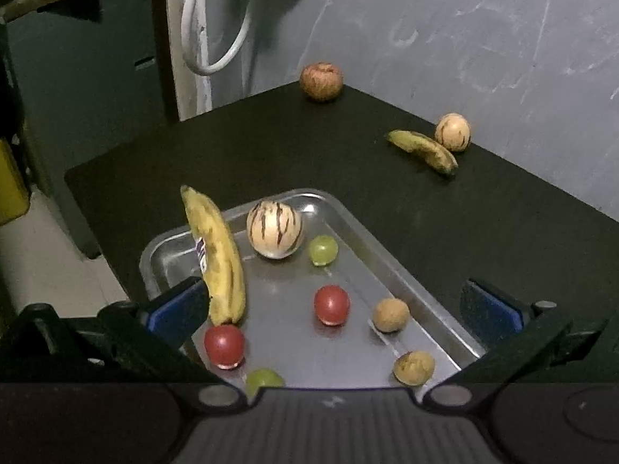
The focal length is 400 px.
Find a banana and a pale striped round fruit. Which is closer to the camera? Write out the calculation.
Banana: pixel (430, 151), depth ≈ 48.5 cm
Pale striped round fruit: pixel (276, 225), depth ≈ 32.9 cm
Depths: 32.9 < 48.5
Closer: pale striped round fruit
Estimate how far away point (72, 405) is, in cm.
4.7
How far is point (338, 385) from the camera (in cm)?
26.7
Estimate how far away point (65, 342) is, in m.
0.07
